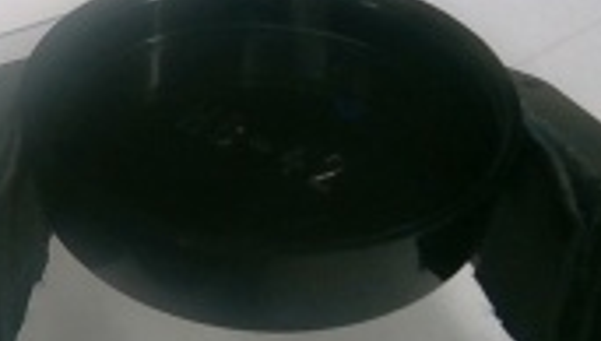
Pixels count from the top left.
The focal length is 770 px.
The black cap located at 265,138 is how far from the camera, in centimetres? about 8.9cm
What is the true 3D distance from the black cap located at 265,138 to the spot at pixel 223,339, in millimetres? about 72mm
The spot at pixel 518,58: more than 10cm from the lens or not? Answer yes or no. yes
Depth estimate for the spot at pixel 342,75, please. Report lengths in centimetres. about 9.5cm
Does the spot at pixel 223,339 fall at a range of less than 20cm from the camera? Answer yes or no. yes
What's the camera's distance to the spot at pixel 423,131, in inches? about 3.5in
